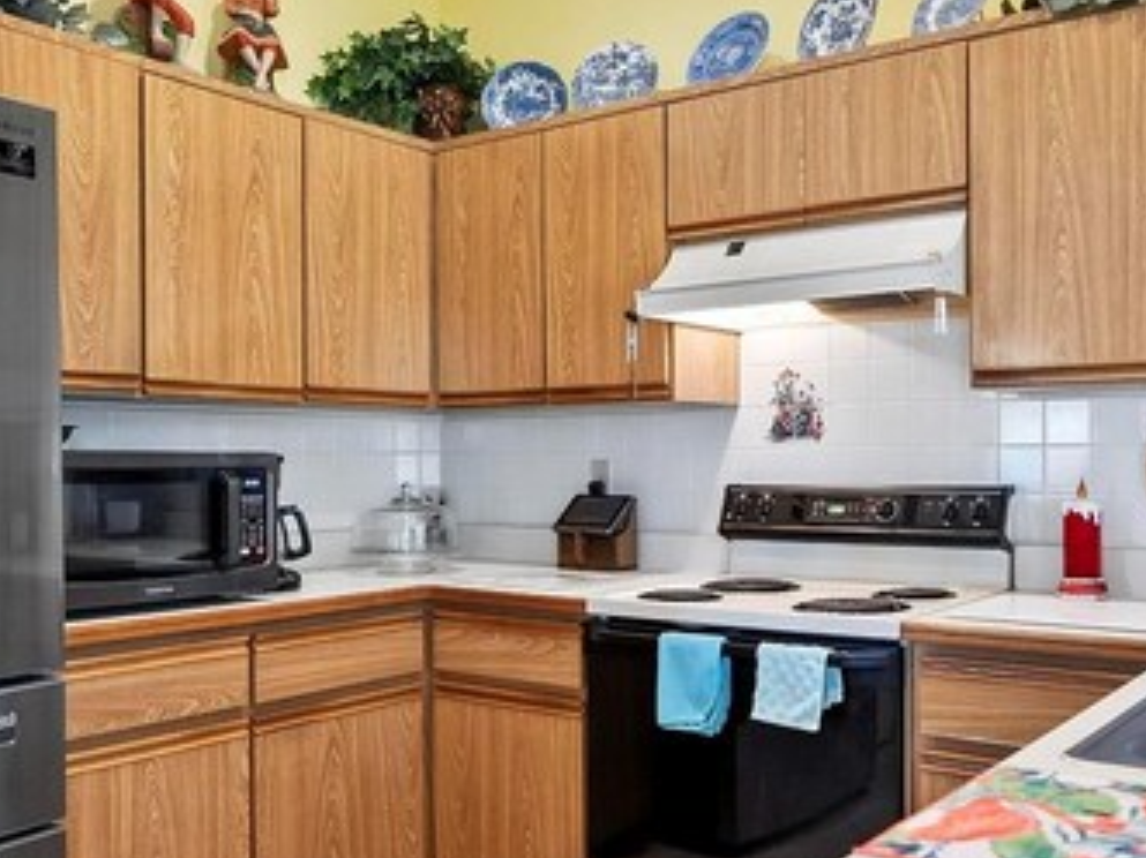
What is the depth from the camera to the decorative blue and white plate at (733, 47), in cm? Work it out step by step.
Opposite edges: (690, 56), (771, 36)
Actual span across the line of sight ≈ 22.1 cm
Span in pixels = √((771 - 690)² + (56 - 36)²) = 83 px
Focal length ≈ 1130 px
Distance = focal length · actual span / span in pixels = 1130 · 22.1 / 83 = 300.9 cm
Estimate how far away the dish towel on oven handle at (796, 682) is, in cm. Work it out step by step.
Opposite edges: (753, 689), (843, 689)
Actual span across the line of sight ≈ 18.1 cm
Span in pixels = 843 - 753 = 90 px
Distance = focal length · actual span / span in pixels = 1130 · 18.1 / 90 = 227.3 cm
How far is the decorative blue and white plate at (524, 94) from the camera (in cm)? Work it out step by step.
Opposite edges: (479, 100), (569, 100)
Actual span across the line of sight ≈ 26.5 cm
Span in pixels = 569 - 479 = 90 px
Distance = focal length · actual span / span in pixels = 1130 · 26.5 / 90 = 332.7 cm
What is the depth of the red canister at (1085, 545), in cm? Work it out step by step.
Opposite edges: (1083, 479), (1083, 595)
Actual span across the line of sight ≈ 26.2 cm
Span in pixels = 595 - 479 = 116 px
Distance = focal length · actual span / span in pixels = 1130 · 26.2 / 116 = 255.2 cm
